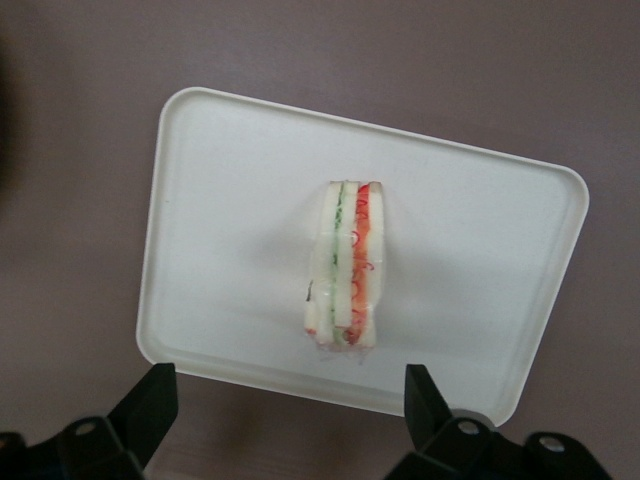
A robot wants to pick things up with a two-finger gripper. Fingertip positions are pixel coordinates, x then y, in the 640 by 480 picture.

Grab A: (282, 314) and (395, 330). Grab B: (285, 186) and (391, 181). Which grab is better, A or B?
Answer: A

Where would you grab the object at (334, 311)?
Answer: [[293, 274], [398, 293]]

